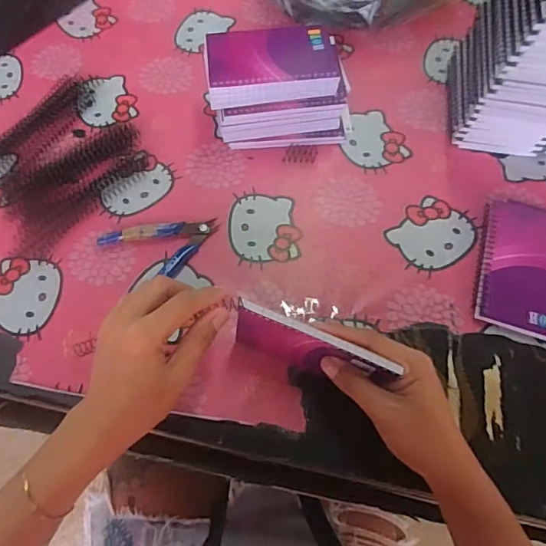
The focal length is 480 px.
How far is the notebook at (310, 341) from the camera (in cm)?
40.8
